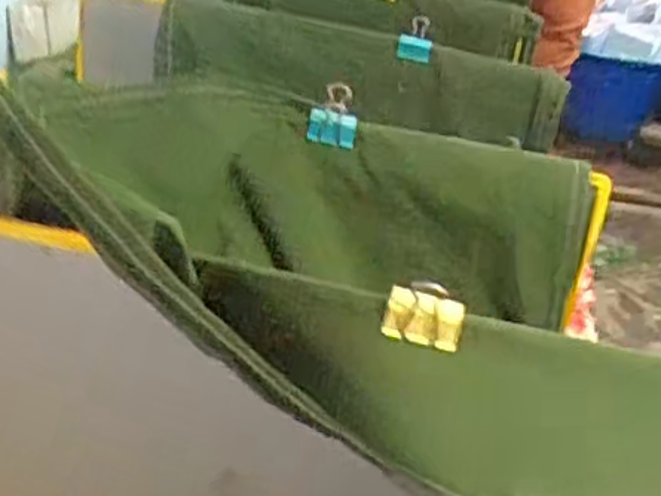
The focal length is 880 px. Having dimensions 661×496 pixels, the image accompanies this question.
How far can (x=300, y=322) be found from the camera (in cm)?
40.6

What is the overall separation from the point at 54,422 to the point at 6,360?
5.3cm

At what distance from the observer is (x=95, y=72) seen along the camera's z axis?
3.425 feet

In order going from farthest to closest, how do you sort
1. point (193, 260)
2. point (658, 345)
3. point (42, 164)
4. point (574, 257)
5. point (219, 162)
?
point (658, 345) > point (574, 257) > point (219, 162) > point (193, 260) > point (42, 164)

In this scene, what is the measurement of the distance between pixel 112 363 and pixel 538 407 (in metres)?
0.245

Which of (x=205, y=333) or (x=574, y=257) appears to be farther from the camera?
(x=574, y=257)

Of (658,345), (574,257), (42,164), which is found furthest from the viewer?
(658,345)

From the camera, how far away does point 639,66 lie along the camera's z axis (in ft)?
8.943

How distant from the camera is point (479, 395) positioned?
1.310ft

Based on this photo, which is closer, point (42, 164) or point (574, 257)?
point (42, 164)

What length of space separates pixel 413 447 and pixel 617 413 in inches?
3.68

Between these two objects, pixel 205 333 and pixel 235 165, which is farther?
pixel 235 165

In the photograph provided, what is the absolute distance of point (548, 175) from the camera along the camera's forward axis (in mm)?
601

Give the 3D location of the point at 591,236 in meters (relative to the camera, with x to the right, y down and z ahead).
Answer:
(0.192, -0.008, 0.650)

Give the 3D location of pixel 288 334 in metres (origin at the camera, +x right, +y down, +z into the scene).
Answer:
(-0.019, 0.040, 0.409)

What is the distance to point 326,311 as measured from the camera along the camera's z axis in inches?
15.80

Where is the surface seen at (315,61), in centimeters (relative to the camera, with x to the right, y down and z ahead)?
(-1.5, -18.4, 87.1)

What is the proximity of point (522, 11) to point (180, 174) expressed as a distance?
663 millimetres

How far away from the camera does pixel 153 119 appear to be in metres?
0.561

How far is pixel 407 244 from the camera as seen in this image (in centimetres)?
64.8

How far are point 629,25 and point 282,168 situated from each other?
89.29 inches

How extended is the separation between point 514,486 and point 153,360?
21.5 centimetres

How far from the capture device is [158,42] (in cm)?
90.6
